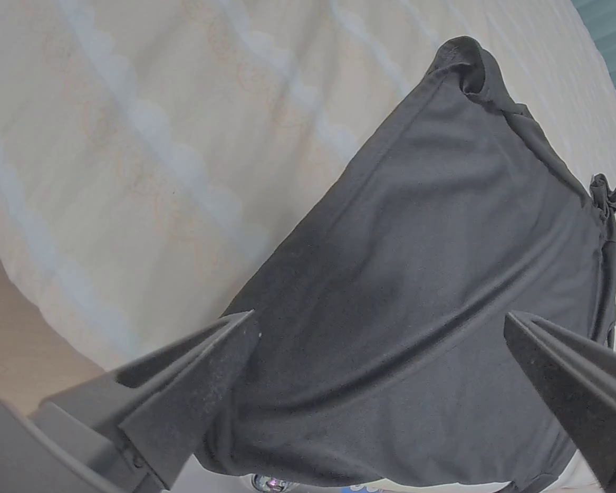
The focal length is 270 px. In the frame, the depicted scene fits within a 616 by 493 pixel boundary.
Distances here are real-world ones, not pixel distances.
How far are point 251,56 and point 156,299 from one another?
0.133m

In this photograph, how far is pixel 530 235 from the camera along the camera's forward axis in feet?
0.729

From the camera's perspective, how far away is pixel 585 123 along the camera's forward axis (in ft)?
1.041

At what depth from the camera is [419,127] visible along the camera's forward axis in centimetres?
16.9

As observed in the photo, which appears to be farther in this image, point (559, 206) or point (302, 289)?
point (559, 206)

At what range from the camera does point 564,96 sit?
282 millimetres

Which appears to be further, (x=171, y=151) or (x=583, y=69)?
(x=583, y=69)

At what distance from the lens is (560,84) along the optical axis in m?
0.280

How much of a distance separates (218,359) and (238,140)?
0.100m

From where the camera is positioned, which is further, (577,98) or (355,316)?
(577,98)

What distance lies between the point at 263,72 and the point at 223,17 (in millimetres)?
44

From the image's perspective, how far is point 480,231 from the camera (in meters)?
0.193

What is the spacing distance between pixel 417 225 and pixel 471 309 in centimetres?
8.6

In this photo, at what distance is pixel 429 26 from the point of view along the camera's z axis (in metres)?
0.176

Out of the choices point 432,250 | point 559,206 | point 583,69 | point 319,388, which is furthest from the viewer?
point 583,69

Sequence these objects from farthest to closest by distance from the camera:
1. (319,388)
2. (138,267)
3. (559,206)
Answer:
(559,206), (319,388), (138,267)

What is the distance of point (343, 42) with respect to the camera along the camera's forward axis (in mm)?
150

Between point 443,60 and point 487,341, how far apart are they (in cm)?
24.7

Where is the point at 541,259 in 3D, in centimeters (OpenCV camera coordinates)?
(24.5, 2.7, 22.9)

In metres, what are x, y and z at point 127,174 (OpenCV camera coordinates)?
(-0.086, -0.029, 0.119)

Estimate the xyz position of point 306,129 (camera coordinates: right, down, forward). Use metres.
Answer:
(-0.003, -0.064, 0.145)

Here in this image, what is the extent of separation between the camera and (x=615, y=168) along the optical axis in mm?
394

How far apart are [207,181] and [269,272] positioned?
0.053 meters
